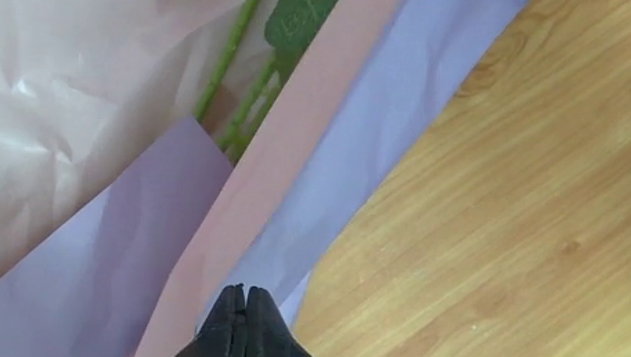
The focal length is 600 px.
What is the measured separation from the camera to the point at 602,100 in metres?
0.314

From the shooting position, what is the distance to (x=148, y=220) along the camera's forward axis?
0.220 metres

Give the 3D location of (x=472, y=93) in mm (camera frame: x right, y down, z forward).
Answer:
(73, -39, 296)

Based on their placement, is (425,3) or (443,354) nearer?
(425,3)

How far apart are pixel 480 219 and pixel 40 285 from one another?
20.1 centimetres

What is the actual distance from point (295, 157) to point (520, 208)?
157 mm

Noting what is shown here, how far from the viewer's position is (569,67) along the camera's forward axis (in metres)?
0.309

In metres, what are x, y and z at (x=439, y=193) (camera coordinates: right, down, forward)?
(0.057, 0.008, 0.291)

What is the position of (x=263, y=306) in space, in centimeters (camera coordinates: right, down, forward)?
(-1.1, 2.7, 12.6)

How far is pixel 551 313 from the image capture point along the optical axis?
0.306 m

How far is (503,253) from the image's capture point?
299mm

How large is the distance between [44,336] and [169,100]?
4.27 inches

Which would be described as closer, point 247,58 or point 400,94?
point 400,94

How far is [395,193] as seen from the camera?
0.285m

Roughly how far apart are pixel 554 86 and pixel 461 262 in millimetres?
96

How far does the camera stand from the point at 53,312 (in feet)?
0.692

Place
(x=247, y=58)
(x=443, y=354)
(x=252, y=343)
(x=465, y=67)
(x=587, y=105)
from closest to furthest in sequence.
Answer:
(x=252, y=343)
(x=465, y=67)
(x=247, y=58)
(x=443, y=354)
(x=587, y=105)

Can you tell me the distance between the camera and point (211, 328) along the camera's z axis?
110mm

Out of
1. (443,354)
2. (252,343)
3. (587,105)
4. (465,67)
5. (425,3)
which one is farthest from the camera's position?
(587,105)

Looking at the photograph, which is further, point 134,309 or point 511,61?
point 511,61

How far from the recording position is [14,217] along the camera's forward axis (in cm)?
22.0

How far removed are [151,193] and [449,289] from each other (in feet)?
0.499

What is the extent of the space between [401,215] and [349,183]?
3.66 inches
